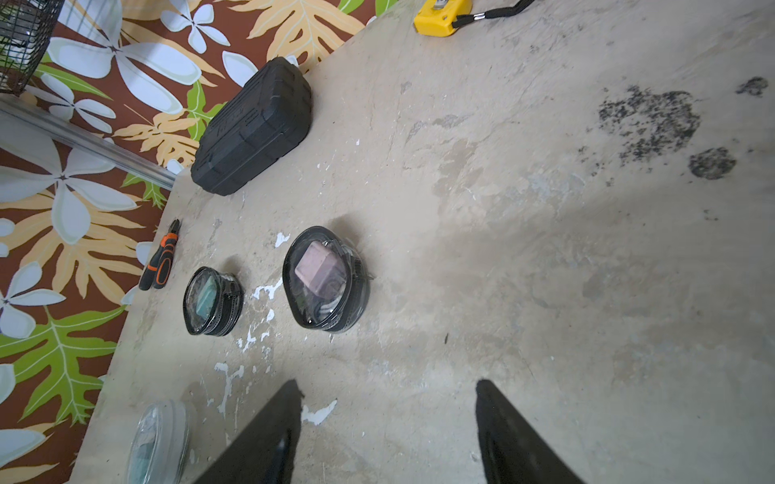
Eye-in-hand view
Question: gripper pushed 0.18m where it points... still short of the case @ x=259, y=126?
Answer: Yes

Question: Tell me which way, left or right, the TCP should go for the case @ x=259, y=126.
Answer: That's left.

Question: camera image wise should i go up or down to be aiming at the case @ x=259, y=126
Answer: Shift up.

